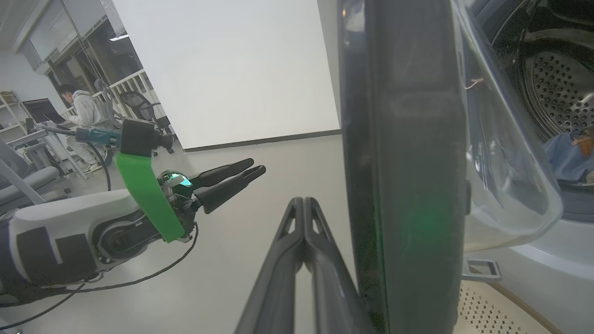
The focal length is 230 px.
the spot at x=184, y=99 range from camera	7.0 ft
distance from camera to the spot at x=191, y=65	6.4 ft
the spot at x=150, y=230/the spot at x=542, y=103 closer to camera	the spot at x=150, y=230
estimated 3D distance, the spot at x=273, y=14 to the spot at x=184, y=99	3.8 ft
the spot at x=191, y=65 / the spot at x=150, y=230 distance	6.8 ft
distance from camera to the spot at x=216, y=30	5.6 ft
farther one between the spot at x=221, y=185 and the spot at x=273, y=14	the spot at x=273, y=14
